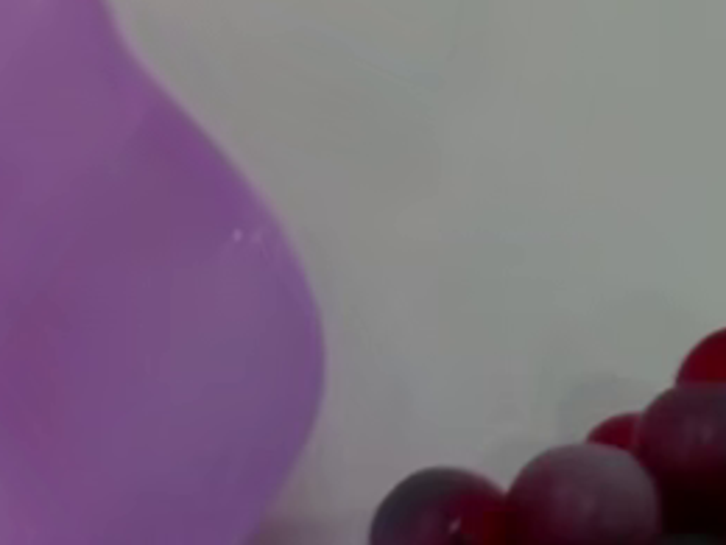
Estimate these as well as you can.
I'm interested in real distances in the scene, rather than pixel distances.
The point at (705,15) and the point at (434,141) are 6.0 cm apart.
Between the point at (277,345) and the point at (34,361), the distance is 4.3 cm.
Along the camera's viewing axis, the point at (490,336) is 26.7 cm out.
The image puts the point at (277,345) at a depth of 20.6 cm.
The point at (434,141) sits 28.9 cm from the camera.
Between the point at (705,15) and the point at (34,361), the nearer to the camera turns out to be the point at (34,361).
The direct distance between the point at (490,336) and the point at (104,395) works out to 7.0 cm.
